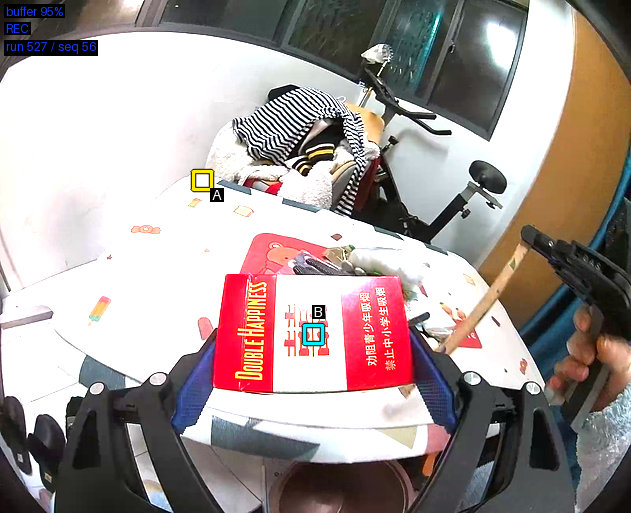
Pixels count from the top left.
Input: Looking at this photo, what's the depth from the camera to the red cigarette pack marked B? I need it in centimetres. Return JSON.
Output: {"value_cm": 10.0}
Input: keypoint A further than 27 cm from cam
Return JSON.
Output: {"value": true}
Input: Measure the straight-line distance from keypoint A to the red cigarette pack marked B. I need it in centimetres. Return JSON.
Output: {"value_cm": 61.6}
